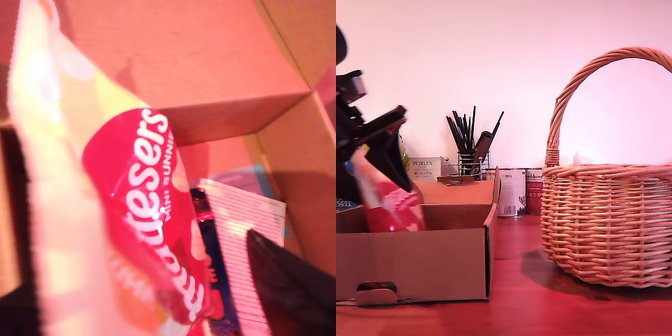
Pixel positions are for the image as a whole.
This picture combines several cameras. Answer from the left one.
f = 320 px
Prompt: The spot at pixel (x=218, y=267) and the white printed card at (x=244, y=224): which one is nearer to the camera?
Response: The spot at pixel (x=218, y=267) sits closer.

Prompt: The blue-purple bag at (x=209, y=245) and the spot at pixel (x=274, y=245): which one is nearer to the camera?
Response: The spot at pixel (x=274, y=245) sits closer.

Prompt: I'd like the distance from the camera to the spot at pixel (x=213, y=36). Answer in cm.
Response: Maybe 20.8cm.

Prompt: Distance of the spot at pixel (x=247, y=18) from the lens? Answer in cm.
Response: That's 22.5cm.

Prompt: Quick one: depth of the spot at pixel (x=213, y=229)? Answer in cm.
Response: Roughly 21.5cm from the viewpoint.

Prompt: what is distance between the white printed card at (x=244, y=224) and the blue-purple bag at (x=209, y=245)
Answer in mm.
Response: approx 42mm

